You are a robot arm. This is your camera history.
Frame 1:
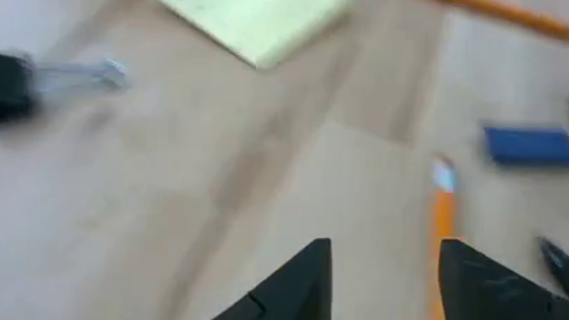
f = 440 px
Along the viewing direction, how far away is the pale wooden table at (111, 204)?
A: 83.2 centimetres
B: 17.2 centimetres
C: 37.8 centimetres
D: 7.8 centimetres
B
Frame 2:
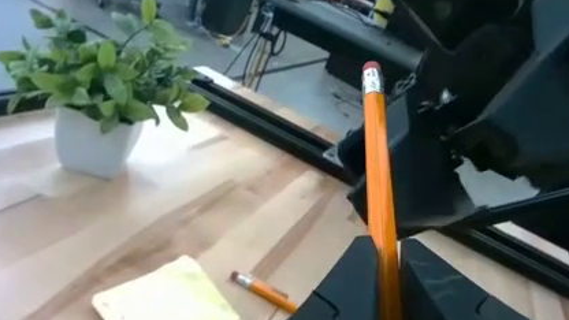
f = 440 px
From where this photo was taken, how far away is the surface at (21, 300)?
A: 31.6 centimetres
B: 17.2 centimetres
A
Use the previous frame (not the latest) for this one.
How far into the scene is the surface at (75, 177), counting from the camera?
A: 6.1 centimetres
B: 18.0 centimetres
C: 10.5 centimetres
B
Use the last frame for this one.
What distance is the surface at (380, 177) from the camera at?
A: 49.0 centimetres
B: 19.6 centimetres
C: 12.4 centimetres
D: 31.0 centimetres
C
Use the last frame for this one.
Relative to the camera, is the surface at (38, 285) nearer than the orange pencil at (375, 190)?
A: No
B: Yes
A
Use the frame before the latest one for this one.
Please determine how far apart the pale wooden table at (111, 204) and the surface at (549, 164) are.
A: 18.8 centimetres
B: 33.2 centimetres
A
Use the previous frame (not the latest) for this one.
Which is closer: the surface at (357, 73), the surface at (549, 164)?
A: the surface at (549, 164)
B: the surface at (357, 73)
A
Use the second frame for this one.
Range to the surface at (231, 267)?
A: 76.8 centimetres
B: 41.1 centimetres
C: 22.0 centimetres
B
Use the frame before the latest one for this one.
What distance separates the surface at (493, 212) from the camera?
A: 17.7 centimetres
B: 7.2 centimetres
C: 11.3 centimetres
A
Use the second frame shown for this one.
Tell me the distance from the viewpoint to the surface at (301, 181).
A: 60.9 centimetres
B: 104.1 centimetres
A
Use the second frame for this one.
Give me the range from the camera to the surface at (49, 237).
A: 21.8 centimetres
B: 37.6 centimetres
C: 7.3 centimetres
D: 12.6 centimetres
B
